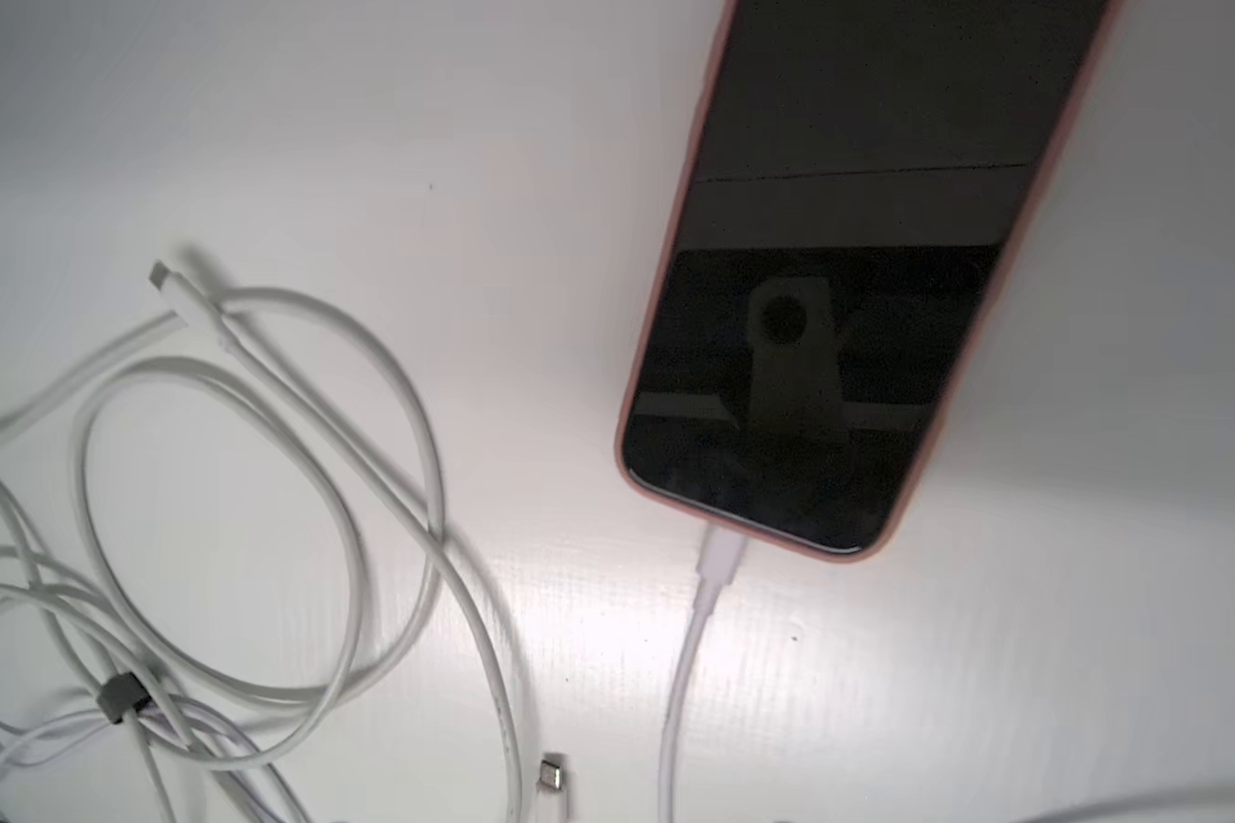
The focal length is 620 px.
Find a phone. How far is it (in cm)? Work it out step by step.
Location: (891, 80)
Edge pixels: (688, 155), (1001, 274)
Span in the image = √((1001 − 688)² + (274 − 155)²) = 335 px
Real span ≈ 7.4 cm
Distance = focal length × real span ÷ span in the image = 620 × 7.4 ÷ 335 = 13.7 cm
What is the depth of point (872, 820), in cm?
18.0
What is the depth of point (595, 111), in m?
0.164
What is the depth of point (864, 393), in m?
0.148
